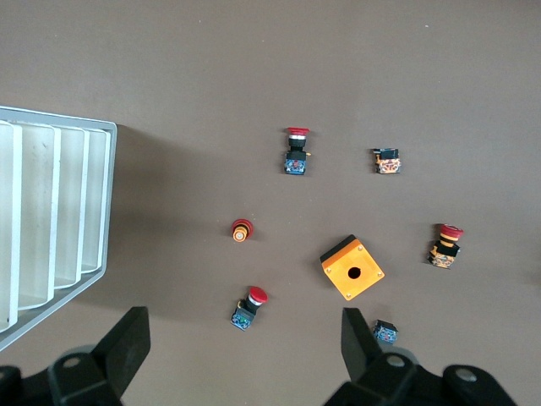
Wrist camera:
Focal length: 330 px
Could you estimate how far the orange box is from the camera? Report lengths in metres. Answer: 0.548 m
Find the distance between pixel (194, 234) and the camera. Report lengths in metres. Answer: 0.608 m
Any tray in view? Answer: yes
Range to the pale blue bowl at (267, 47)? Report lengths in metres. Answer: no pale blue bowl in this image
